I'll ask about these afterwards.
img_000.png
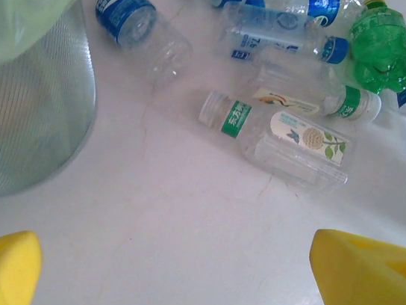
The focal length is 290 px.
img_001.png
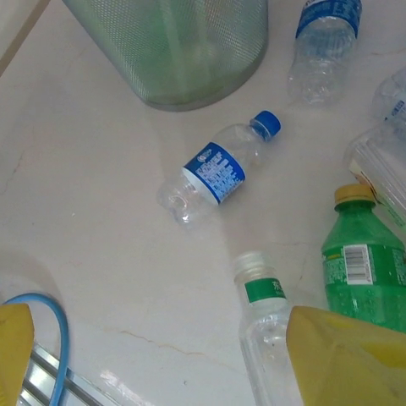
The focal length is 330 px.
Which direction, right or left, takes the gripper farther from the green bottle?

left

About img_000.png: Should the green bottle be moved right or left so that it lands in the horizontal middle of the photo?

left

